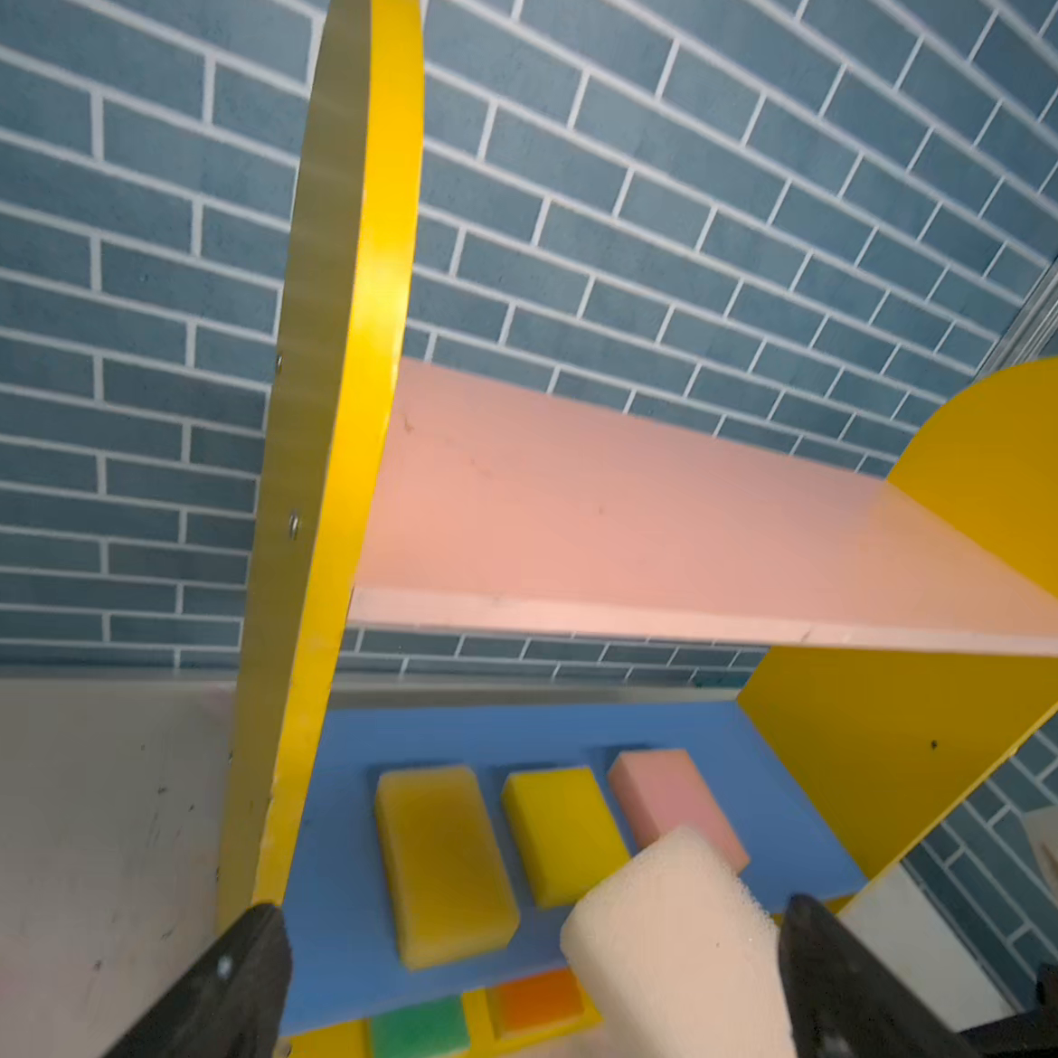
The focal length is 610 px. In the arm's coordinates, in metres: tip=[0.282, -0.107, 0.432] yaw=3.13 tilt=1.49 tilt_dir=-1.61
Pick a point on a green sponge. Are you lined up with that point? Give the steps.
Green sponge: pixel (419, 1029)
Where the gripper would land if lowered vertically: below the picture
Offset right in the picture: about 0.069 m
Offset up in the picture: about 0.159 m
Picture right, in the arm's axes = (cos(yaw), sin(yaw)) = (cos(3.13), sin(3.13)) = (-1.000, 0.012)
Picture up, in the arm's axes = (-sin(yaw), cos(yaw)) = (-0.012, -1.000)
Move = offset right * picture right + offset up * picture up = 0.069 * (-1.000, 0.012) + 0.159 * (-0.012, -1.000) = (-0.071, -0.158) m
Target = tip + move = (0.282, -0.107) + (-0.071, -0.158) = (0.211, -0.265) m
Distance to move = sqrt((-0.071)^2 + (-0.158)^2) = 0.173 m
Lined up (within 0.02 m)? 0.173 >= 0.02, so no
